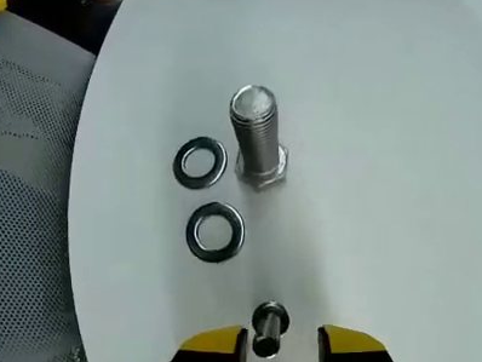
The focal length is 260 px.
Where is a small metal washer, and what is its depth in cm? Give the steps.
Position in the image: (195, 182)
Endpoints: (180, 182), (220, 143)
Span in pixels = sqrt((220 - 180)**2 + (182 - 143)**2) = 56 px
Real span ~ 3.6 cm
Distance = focal length * real span / span in pixels = 260 * 3.6 / 56 = 16.7 cm
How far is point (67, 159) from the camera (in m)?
0.182
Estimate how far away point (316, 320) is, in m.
0.137
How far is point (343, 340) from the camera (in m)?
0.091
